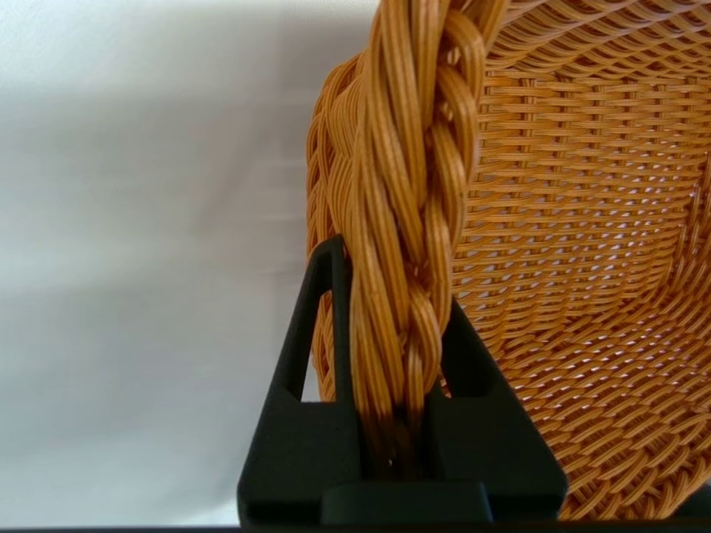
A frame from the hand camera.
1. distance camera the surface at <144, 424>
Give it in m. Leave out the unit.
0.182
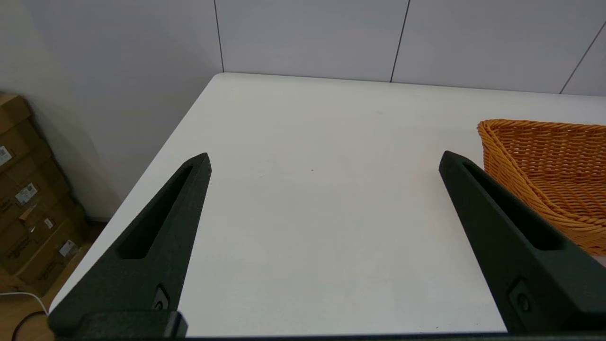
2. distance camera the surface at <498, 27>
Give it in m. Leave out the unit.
0.610
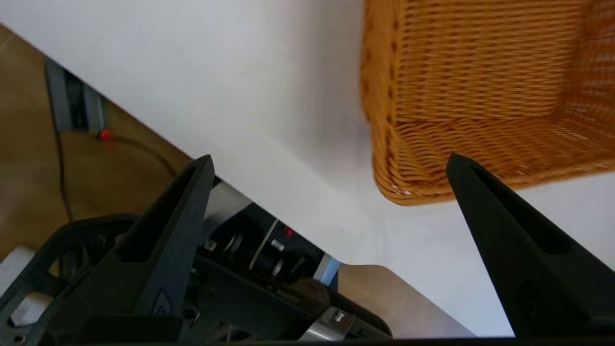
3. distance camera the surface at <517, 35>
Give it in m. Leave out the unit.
0.283
